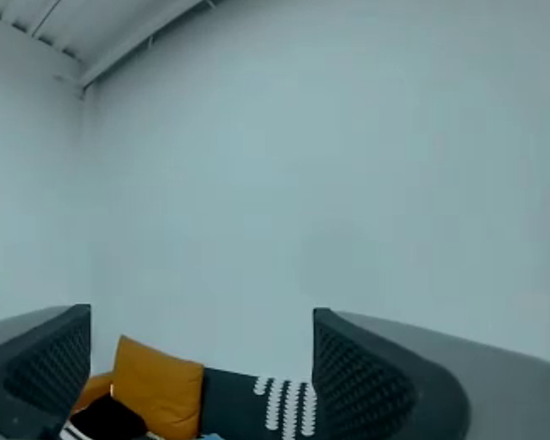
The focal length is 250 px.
Q: I want to know how far pixel [146, 373] is from the camera. Roughly is fine. Say it as you would aloud.
A: Ninety-four centimetres.
Q: If you measured straight from pixel [411, 165] to pixel [297, 366] with a ruler, what would you get? Roughly is fine. Say it as you would aloud.
A: Eighty-four centimetres.
Q: How far is pixel [279, 153] from me, looking through this camera? Roughly is fine. Say it as you would aloud.
A: One hundred seven centimetres.
Q: I'd like the distance from the camera to pixel [342, 175]. Roughly is fine. Say it as you would aloud.
A: Ninety-eight centimetres.
Q: Between pixel [173, 175] and pixel [146, 373], what's the distance? Roughly is fine. Say it as you would aloud.
A: Ninety-eight centimetres.
